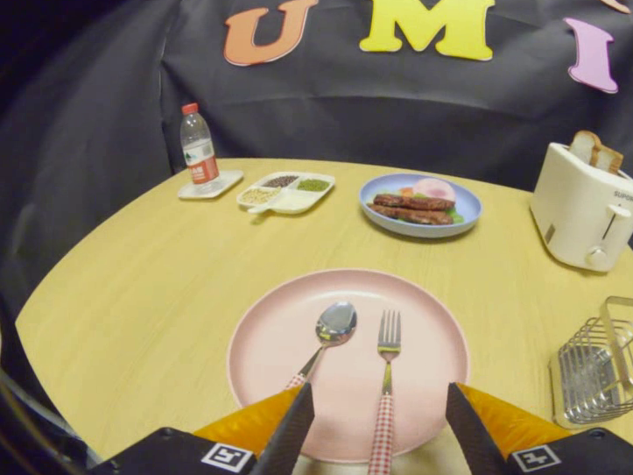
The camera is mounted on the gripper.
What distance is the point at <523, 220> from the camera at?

roughly 40.7 centimeters

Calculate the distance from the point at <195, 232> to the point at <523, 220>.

roughly 57.1 centimeters

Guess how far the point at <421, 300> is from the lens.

roughly 24.6 centimeters

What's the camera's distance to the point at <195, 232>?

roughly 43.8 centimeters

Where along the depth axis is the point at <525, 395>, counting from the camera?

roughly 15.6 centimeters

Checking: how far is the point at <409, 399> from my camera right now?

roughly 17.7 centimeters

